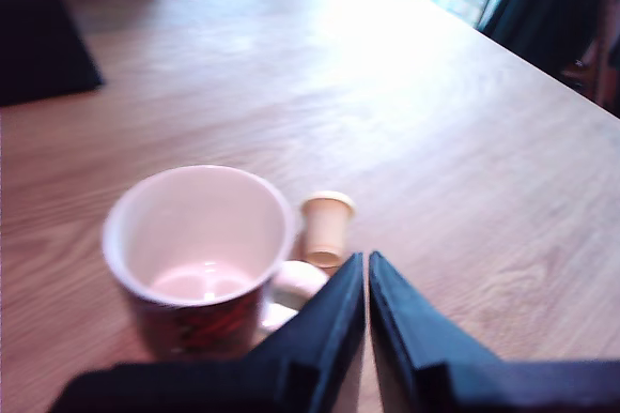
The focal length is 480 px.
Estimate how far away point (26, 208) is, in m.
0.310
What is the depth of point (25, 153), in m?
0.343
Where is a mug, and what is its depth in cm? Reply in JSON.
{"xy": [198, 239], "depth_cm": 27.6}
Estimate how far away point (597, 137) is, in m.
0.508
